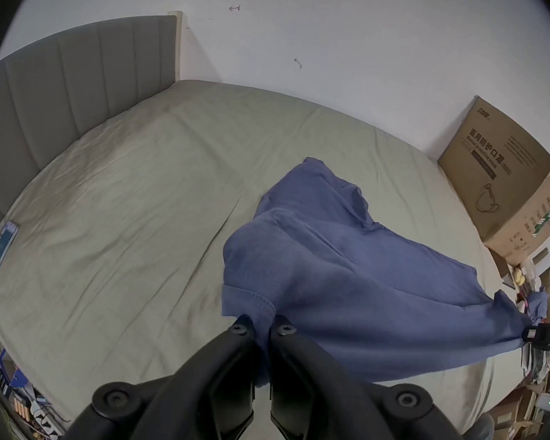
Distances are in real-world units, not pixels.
### How far are the spot at pixel x=379, y=100 and the spot at pixel x=178, y=303 from each other?
42.9 inches

### From the spot at pixel x=382, y=84, how far is the spot at pixel x=368, y=110?
6.1 inches

### What's the 3D distance the spot at pixel x=128, y=340 to the spot at pixel x=161, y=273?
3.9 inches

### Tell me whether the spot at pixel x=379, y=100 is closer to the camera than the spot at pixel x=178, y=303.
nope

### Report the depth value at the spot at pixel x=161, y=273.
9.2 inches

